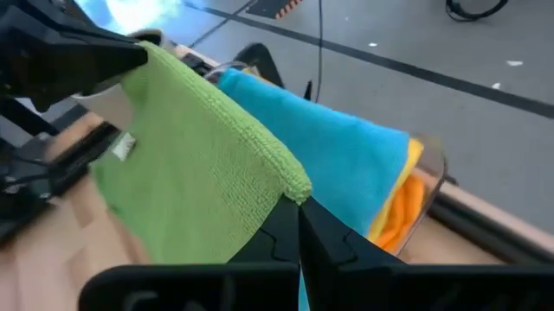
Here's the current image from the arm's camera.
- How far back from the lens is the spot at pixel (292,161) (feet)?
- Around 0.4 ft.
- Who's farther from the camera here, the spot at pixel (393,118) or the spot at pixel (345,67)?
- The spot at pixel (345,67).
- What's the depth to the spot at pixel (529,234) (feet)?
- Around 0.7 ft.
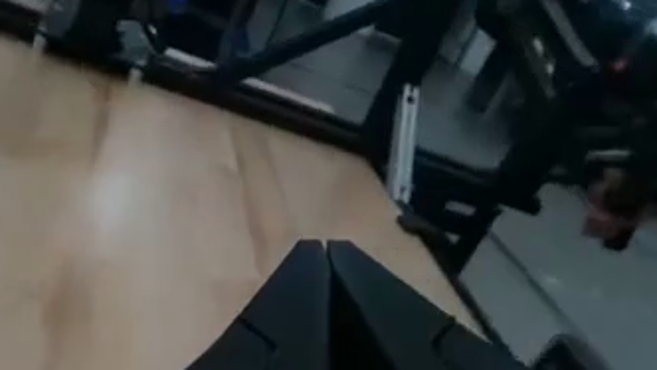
- How far back from the lens is the spot at pixel (487,323) (feet)?
- Around 1.8 ft.
- Who's farther from the camera here, the spot at pixel (444,293) or the spot at pixel (309,347)?
- The spot at pixel (444,293).
- What's the depth to the spot at pixel (139,153) (feet)?
- Around 1.7 ft.
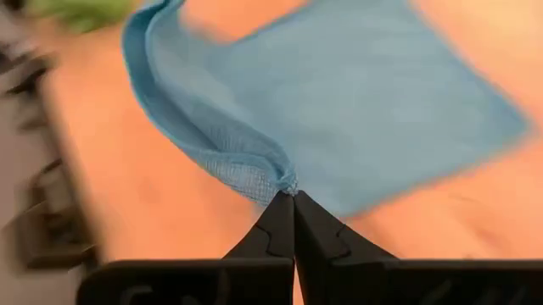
- How far back from the lens is the spot at pixel (301,87) (feet)?
- Around 0.8 ft.
- Who's farther from the camera here, the spot at pixel (433,181) or the spot at pixel (47,153)?
- The spot at pixel (47,153).
- What's the depth to the spot at pixel (107,163) (feet)?
- Around 0.9 ft.
